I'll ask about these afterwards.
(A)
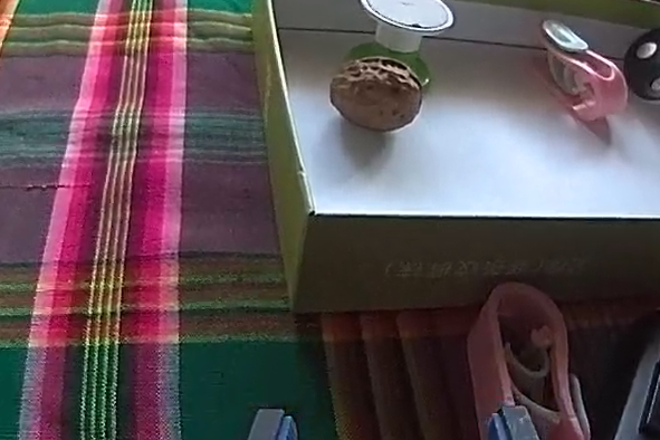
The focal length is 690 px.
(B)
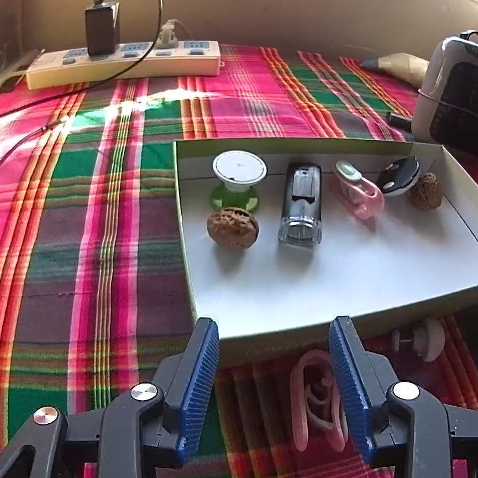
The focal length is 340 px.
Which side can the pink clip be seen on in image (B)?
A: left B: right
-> B: right
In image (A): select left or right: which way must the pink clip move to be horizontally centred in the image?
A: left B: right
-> A: left
